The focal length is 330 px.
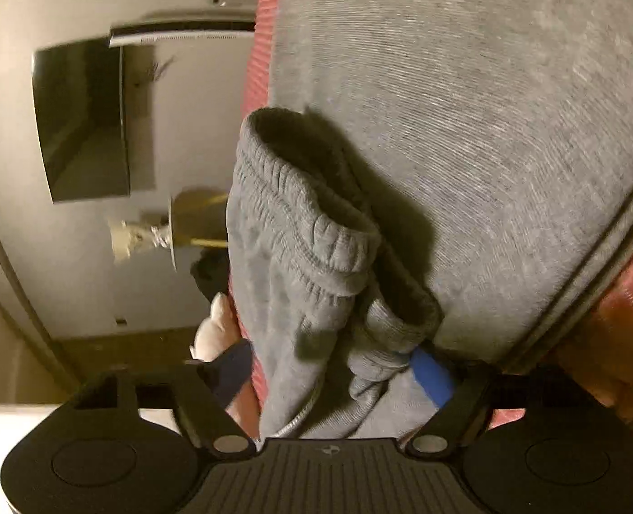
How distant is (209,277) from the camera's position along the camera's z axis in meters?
2.165

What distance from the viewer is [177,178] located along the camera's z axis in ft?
6.466

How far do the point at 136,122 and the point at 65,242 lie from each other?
3.319 ft

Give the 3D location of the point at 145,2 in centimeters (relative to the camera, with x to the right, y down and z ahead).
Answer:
(-84.9, -123.1, 112.2)

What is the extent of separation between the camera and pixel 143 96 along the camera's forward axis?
1.543 meters

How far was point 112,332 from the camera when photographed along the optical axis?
8.514 ft

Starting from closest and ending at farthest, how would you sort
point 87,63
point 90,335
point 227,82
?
point 87,63 → point 227,82 → point 90,335

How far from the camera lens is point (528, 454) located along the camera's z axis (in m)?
0.046

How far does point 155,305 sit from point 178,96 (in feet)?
5.612

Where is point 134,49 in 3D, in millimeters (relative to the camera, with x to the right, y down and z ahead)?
(-974, -1092, 1334)

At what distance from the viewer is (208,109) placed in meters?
1.748

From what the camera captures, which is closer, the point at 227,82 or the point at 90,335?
the point at 227,82

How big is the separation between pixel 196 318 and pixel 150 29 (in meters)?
2.364

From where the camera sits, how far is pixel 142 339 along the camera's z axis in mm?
2745

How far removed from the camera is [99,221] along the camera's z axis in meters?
1.903

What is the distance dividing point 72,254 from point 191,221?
97.1 cm

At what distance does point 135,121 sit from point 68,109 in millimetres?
427

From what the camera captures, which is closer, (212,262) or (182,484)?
(182,484)

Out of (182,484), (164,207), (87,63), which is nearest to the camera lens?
(182,484)

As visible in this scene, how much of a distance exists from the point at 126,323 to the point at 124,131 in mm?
1740

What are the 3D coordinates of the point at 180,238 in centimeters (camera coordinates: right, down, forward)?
(-85.4, -11.6, 199.2)

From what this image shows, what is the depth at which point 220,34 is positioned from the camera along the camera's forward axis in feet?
4.081

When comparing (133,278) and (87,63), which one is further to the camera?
(133,278)
